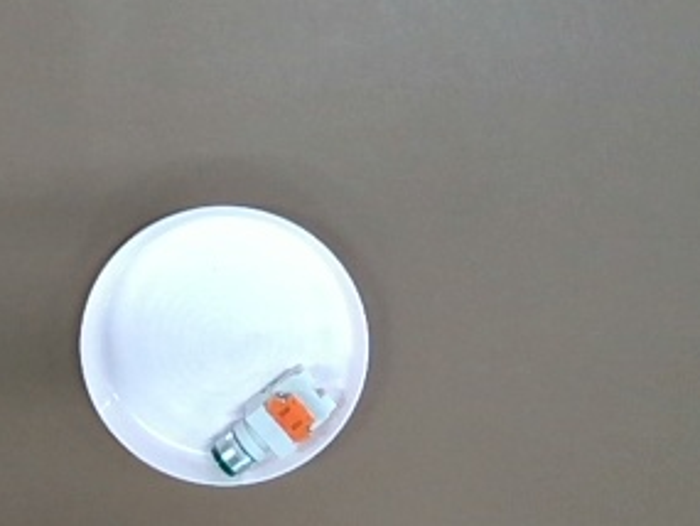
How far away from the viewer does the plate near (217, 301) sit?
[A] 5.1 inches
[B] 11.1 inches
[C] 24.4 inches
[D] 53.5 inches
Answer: C
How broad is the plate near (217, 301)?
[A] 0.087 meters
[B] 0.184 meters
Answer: B
